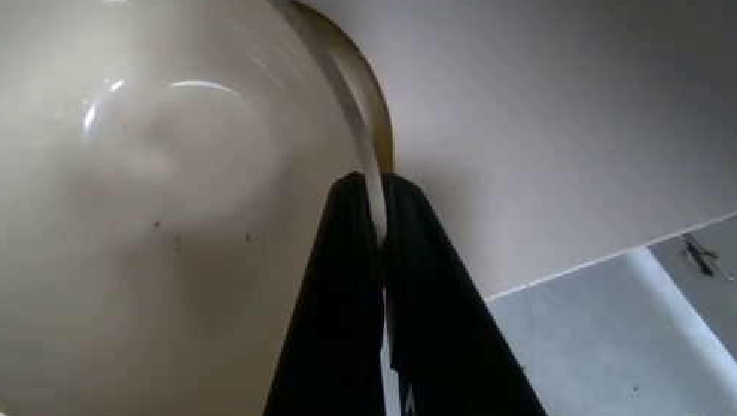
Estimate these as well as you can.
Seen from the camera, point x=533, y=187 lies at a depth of 20.1 centimetres.
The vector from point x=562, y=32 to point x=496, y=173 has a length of 6.3 centimetres.
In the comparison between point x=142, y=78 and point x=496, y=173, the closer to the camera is point x=142, y=78.
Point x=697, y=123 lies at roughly 18.5 centimetres from the camera.
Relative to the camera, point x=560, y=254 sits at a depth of 19.6 centimetres.
